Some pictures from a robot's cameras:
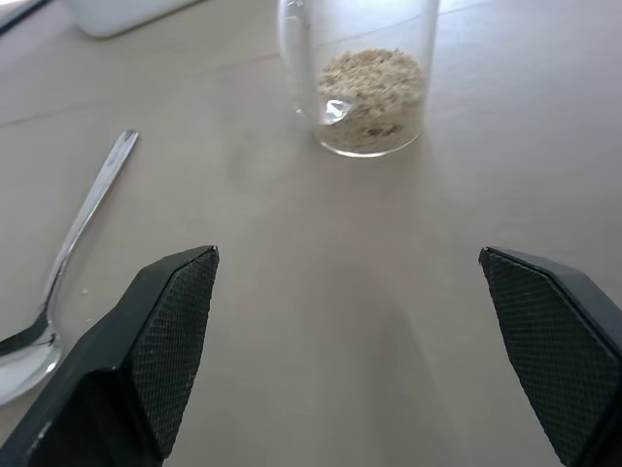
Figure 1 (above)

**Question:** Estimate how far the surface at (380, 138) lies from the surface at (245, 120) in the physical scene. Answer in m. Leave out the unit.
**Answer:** 0.07

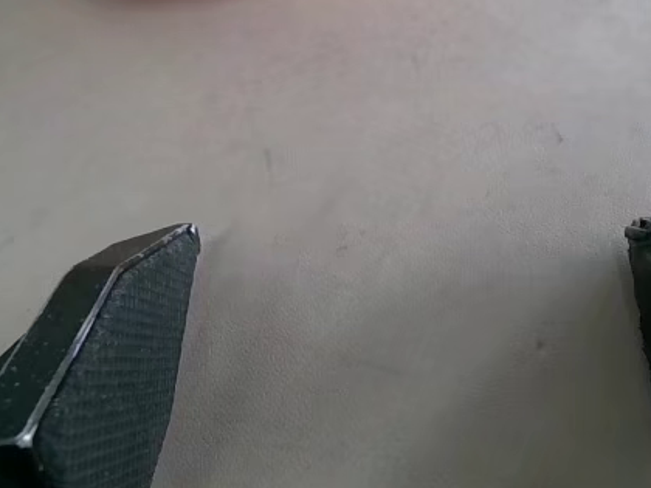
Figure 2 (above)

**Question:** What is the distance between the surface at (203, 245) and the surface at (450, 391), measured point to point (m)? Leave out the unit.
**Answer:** 0.05

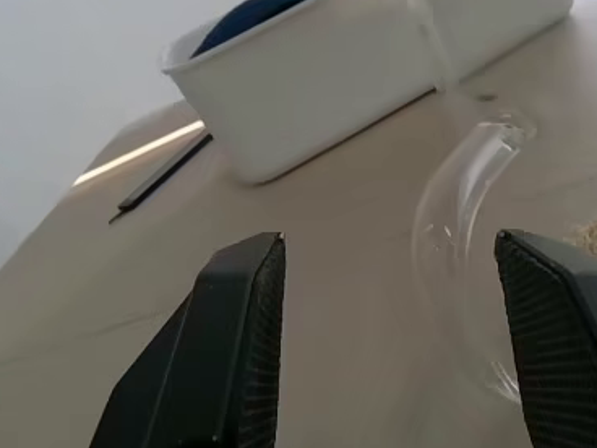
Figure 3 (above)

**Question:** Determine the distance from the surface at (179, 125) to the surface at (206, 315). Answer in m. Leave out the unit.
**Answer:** 0.51

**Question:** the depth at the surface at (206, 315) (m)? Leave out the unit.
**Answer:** 0.07

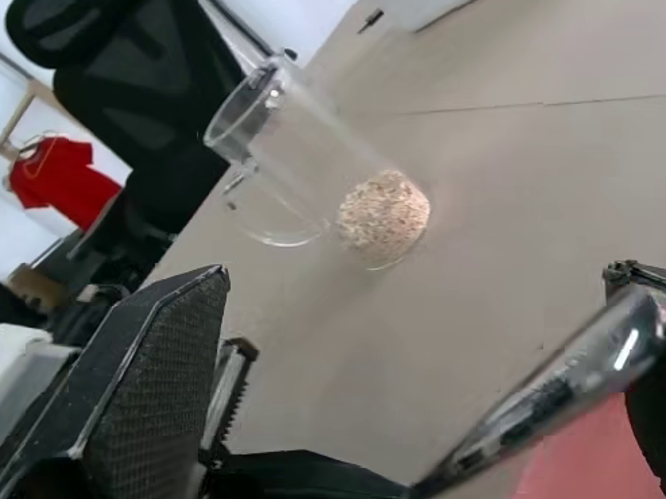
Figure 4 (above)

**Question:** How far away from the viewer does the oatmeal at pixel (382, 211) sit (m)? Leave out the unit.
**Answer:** 0.30

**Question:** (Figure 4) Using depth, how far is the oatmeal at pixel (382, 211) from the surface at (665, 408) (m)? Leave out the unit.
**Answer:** 0.23

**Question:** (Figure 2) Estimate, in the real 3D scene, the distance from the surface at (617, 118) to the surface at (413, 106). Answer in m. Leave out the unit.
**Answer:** 0.04

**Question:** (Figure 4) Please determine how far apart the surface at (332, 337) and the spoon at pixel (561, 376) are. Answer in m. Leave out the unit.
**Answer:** 0.24

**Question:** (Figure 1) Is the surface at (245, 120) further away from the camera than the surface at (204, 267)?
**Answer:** yep

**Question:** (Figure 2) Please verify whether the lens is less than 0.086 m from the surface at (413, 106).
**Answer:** nope

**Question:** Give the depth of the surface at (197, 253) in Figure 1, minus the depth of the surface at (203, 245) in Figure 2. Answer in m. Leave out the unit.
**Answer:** -0.02

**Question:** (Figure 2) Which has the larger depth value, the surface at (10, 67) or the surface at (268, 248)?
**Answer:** surface at (10, 67)

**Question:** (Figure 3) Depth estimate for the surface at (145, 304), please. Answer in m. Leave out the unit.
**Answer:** 0.32

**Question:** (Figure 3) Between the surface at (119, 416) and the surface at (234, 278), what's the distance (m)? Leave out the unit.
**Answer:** 0.02

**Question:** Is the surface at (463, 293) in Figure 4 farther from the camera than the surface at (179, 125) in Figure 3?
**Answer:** nope

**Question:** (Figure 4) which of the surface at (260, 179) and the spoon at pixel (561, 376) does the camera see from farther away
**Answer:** surface at (260, 179)

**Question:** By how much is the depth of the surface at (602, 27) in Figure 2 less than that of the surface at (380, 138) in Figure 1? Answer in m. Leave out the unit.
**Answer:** 0.05

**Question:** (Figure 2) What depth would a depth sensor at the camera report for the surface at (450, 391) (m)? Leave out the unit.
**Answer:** 0.09

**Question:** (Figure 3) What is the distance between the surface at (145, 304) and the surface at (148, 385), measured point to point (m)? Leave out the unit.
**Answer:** 0.26

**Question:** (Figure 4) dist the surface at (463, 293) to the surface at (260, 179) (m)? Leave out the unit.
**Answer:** 0.12

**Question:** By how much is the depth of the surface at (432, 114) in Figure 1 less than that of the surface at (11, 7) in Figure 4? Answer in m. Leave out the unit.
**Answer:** 0.80

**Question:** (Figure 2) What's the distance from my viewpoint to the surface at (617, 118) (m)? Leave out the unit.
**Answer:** 0.11

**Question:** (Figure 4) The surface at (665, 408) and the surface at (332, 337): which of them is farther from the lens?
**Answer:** surface at (332, 337)

